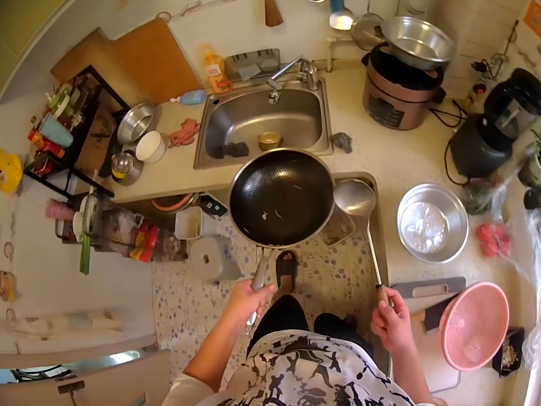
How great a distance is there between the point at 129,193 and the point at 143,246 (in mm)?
462

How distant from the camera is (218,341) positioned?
42.7 cm

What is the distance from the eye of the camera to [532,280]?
16.15 inches

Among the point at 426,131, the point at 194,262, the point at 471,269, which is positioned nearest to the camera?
the point at 471,269

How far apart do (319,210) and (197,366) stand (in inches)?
21.02

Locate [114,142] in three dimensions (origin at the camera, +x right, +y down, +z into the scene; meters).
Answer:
(-0.868, -0.327, 1.114)

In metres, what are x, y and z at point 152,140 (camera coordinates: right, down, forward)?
(-0.543, -0.278, 0.996)

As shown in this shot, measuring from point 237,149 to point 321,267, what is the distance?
0.886 metres

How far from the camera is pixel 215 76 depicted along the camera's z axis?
0.989 m

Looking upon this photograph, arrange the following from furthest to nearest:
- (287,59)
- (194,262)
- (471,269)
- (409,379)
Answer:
(194,262) > (287,59) > (471,269) > (409,379)

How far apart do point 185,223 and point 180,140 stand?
73.0 cm

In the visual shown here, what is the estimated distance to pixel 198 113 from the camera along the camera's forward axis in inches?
42.86

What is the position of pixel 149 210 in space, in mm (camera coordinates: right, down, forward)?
(-842, 48, 1546)

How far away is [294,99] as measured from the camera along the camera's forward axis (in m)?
1.149

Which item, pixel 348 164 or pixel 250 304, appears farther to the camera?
pixel 348 164

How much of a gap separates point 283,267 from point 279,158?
0.955 meters

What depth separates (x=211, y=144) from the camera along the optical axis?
120.9 centimetres

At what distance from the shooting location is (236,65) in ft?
3.264

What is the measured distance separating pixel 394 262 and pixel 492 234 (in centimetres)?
38.3

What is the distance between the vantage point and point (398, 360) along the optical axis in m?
0.373

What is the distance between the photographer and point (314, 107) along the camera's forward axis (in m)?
1.136

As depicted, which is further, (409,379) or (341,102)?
(341,102)
